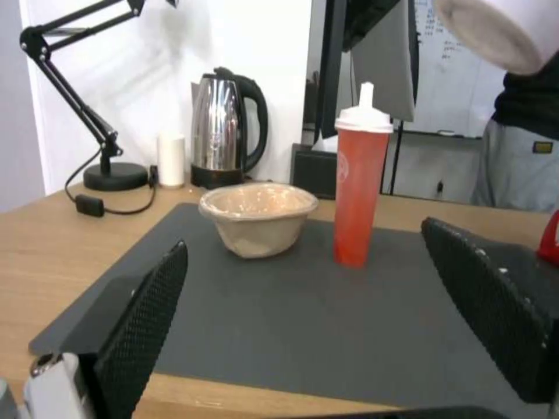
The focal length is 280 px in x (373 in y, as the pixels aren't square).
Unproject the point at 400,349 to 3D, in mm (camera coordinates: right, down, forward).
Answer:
(135, 113, 321)

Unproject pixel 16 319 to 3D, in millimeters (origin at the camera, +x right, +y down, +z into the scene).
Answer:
(-280, 83, 304)

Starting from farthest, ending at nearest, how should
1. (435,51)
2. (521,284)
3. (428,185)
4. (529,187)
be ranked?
(428,185) > (435,51) > (529,187) > (521,284)

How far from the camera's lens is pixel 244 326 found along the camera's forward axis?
0.326 m

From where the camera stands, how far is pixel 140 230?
514 mm

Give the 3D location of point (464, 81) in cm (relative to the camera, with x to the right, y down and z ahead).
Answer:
(173.0, -93.7, 268.0)

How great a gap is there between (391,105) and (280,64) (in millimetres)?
1306

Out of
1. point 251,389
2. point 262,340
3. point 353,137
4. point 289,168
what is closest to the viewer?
point 251,389

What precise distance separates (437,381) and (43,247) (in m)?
0.544

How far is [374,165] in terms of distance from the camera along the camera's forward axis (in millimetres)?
425

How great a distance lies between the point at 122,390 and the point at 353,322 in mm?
315

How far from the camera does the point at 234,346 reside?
0.983ft

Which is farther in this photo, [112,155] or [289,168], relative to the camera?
[289,168]

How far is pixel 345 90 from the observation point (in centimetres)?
283.0

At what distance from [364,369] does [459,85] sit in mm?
3066

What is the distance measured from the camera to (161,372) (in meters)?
0.263

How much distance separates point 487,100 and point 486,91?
0.207ft

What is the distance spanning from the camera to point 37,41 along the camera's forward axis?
0.609 metres

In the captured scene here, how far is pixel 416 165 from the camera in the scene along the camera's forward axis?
3.119 meters

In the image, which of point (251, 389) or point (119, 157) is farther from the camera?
point (119, 157)

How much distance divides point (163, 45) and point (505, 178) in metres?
1.269

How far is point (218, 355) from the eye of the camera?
28.7 centimetres

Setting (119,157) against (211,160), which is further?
(119,157)
